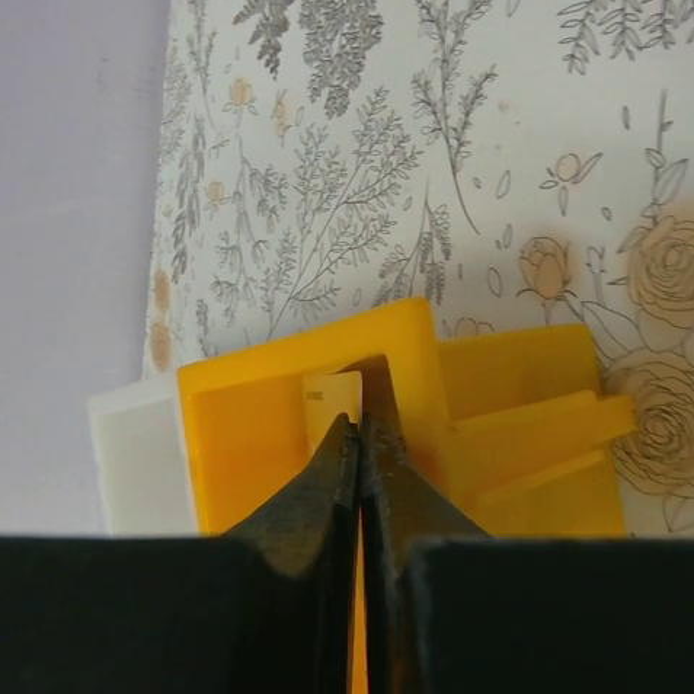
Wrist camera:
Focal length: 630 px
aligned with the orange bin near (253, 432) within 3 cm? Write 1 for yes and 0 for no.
0
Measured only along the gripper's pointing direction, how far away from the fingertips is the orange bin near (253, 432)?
3.0 cm
